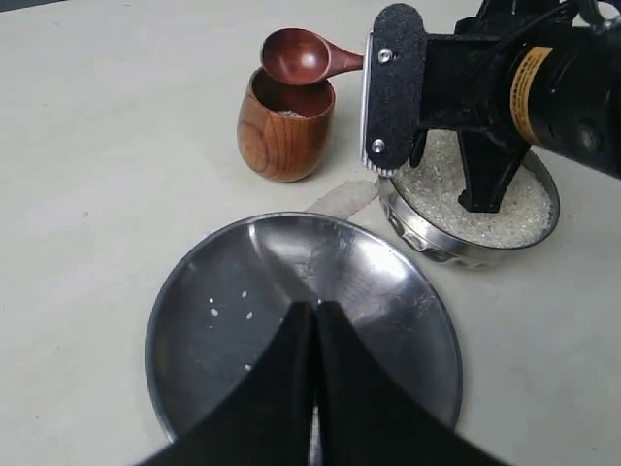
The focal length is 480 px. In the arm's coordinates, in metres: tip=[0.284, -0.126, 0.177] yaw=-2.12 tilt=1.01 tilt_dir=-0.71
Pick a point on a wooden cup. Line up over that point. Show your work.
Wooden cup: at (284, 131)
Spot straight below the gripper: (227, 462)
Gap right in the picture ≈ 0.012 m
Gap up in the picture ≈ 0.206 m
Picture right, in the arm's axes = (cos(yaw), sin(yaw)) = (cos(-2.12), sin(-2.12)) = (-0.522, -0.853)
Picture up, in the arm's axes = (-sin(yaw), cos(yaw)) = (0.853, -0.522)
Move = gap right × picture right + gap up × picture up = 0.012 × (-0.522, -0.853) + 0.206 × (0.853, -0.522) = (0.169, -0.118) m
New position = tip + move = (0.284, -0.126) + (0.169, -0.118) = (0.453, -0.244) m
Length of the move = √(0.169² + (-0.118)²) = 0.206 m
Already lined up (within 0.02 m)? 0.206 ≥ 0.02, so no
